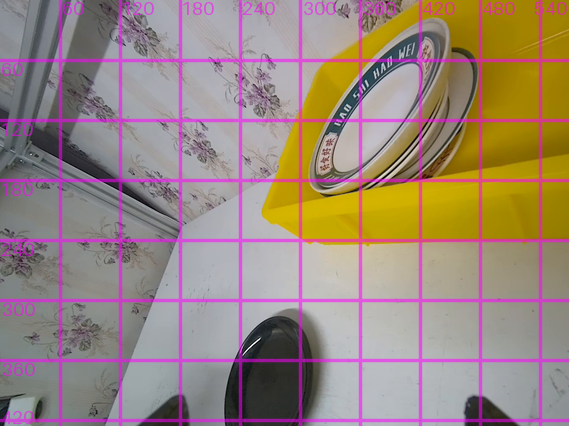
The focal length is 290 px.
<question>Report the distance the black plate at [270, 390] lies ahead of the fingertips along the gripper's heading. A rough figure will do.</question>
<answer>0.17 m</answer>
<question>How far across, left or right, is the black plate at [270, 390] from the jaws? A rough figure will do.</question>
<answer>left: 0.06 m</answer>
